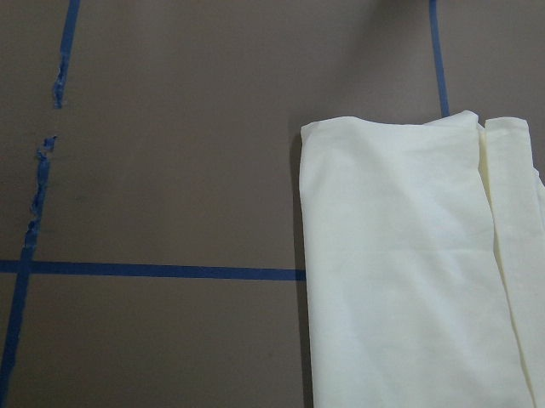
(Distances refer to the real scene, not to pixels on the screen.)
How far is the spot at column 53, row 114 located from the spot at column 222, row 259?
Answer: 200 mm.
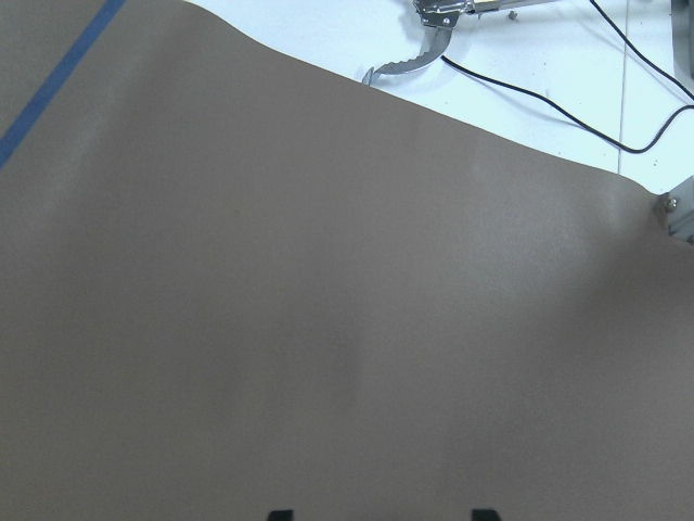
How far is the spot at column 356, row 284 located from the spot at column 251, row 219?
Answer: 66 mm.
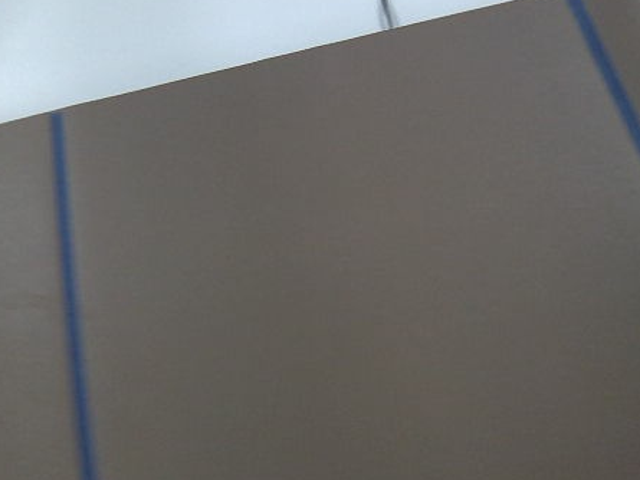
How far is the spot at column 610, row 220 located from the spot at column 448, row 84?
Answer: 149 mm.
